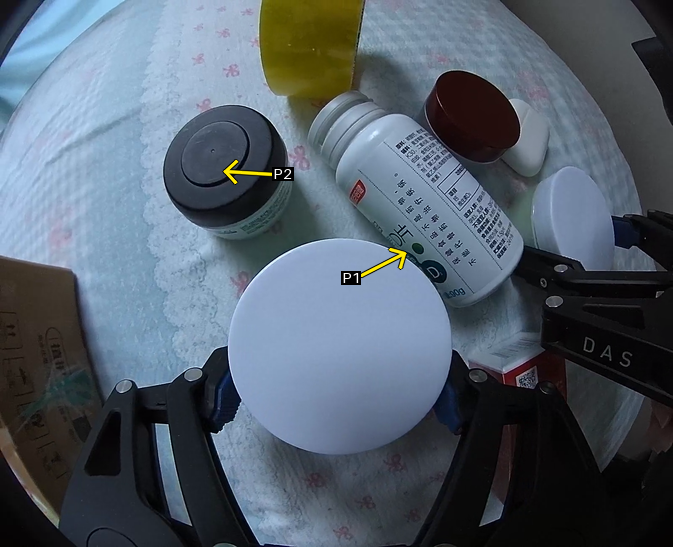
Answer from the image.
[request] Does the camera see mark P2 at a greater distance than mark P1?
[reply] No.
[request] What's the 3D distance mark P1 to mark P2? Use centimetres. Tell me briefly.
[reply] I'd say 7.7 centimetres.
